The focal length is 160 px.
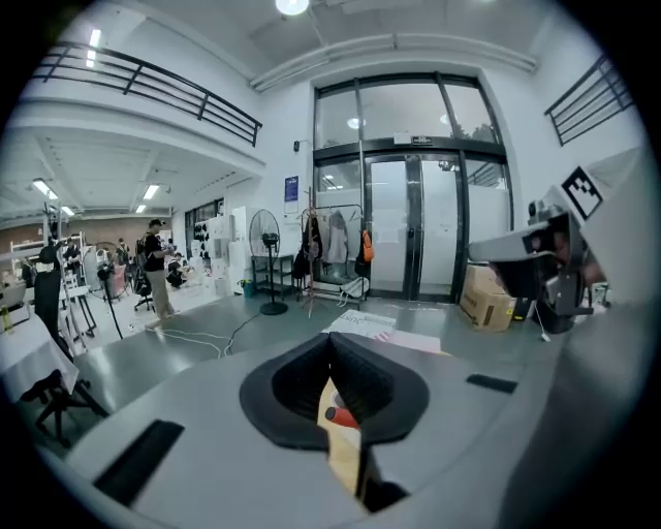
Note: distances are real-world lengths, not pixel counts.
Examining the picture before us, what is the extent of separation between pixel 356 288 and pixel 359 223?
1.020m

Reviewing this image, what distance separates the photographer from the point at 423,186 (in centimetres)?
210.2

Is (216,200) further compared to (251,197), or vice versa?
(216,200)

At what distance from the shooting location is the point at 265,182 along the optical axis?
278.6 cm

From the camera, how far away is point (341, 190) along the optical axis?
8.521 ft

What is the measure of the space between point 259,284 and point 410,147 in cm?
352.9

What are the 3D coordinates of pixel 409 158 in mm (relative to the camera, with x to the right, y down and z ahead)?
(1321, -1651, 2107)

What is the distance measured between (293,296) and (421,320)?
204.3 centimetres

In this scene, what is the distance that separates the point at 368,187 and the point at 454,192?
141.5 centimetres

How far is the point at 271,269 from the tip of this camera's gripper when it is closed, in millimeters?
2151

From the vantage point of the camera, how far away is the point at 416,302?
90.07 inches

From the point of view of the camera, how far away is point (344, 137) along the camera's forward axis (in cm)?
240.5

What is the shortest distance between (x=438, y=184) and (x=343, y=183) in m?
1.579

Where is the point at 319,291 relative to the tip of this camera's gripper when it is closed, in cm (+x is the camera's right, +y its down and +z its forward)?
(-15.8, 49.6, 250.3)

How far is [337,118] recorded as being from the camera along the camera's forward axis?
7.849 ft

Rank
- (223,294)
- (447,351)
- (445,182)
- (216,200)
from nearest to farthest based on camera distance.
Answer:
(447,351) → (445,182) → (223,294) → (216,200)

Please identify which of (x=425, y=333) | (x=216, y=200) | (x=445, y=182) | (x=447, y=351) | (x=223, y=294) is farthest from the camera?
(x=216, y=200)

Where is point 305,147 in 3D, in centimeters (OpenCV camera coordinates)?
(-41.5, -201.5, 241.5)

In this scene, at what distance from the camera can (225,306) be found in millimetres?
2192

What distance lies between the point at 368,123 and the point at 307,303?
331.1cm

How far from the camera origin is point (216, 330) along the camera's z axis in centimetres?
154.0

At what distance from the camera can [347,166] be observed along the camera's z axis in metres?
2.504

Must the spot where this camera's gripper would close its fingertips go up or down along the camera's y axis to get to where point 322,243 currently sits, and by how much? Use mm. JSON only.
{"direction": "up", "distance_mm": 295}

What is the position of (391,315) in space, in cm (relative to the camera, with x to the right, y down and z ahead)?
(85.6, 75.7, 194.7)

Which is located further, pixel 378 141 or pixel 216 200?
pixel 216 200

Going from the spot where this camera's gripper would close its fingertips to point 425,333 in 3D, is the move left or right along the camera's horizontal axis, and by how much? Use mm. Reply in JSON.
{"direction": "right", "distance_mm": 1084}

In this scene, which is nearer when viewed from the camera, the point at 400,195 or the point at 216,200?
the point at 400,195
